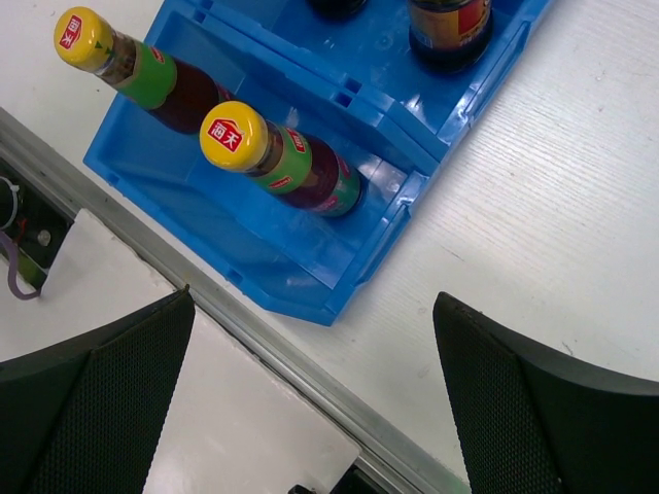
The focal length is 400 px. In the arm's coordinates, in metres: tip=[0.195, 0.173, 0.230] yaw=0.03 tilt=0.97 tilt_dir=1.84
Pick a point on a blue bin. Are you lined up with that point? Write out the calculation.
Blue bin: at (301, 262)
Where the gripper would land if it went straight down: (402, 281)
Gap right in the image ≈ -0.096 m
Gap up in the image ≈ 0.016 m
Image right, in the arm's axes = (cos(yaw), sin(yaw)) = (cos(0.03), sin(0.03)) = (1.000, 0.030)
Image up, in the arm's axes = (-sin(yaw), cos(yaw)) = (-0.030, 1.000)
Move = gap right × image right + gap up × image up = -0.096 × (1.000, 0.030) + 0.016 × (-0.030, 1.000) = (-0.096, 0.013) m
New position = tip + move = (0.195, 0.173) + (-0.096, 0.013) = (0.099, 0.186) m
Length of the move = √((-0.096)² + 0.013²) = 0.097 m
Lined up (within 0.02 m)? 0.097 ≥ 0.02, so no
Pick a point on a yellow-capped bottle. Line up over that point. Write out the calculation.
Yellow-capped bottle: at (170, 87)
Where the gripper would land if it went straight down: (402, 281)
Gap right in the image ≈ -0.140 m
Gap up in the image ≈ 0.135 m
Image right, in the arm's axes = (cos(yaw), sin(yaw)) = (cos(0.03), sin(0.03)) = (1.000, 0.030)
Image up, in the arm's axes = (-sin(yaw), cos(yaw)) = (-0.030, 1.000)
Move = gap right × image right + gap up × image up = -0.140 × (1.000, 0.030) + 0.135 × (-0.030, 1.000) = (-0.144, 0.131) m
New position = tip + move = (0.195, 0.173) + (-0.144, 0.131) = (0.051, 0.304) m
Length of the move = √((-0.144)² + 0.131²) = 0.195 m
Lined up already (within 0.02 m)? 0.195 ≥ 0.02, so no
